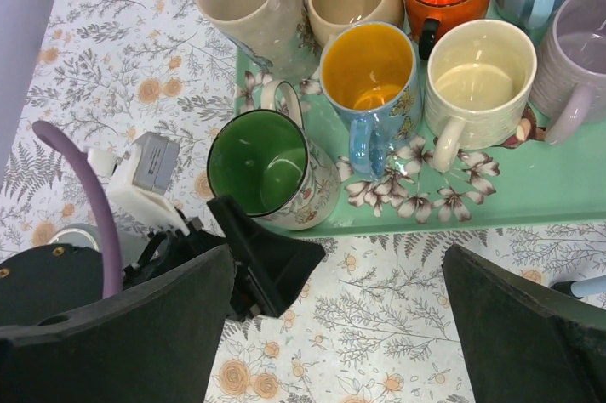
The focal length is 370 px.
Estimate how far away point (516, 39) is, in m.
0.325
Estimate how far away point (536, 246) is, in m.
0.366
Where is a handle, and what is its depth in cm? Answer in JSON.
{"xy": [565, 123], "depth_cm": 31.1}
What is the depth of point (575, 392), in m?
0.067
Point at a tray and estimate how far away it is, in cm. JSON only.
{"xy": [600, 178], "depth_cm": 35.7}
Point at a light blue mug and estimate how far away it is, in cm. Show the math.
Pixel: (369, 76)
Edges: (352, 27), (398, 147)
Apparent size = √((398 - 352)² + (147 - 27)²) = 129 px
True size ≈ 12.6 cm
Distance = focal length × true size / apparent size = 370 × 12.6 / 129 = 36.1 cm
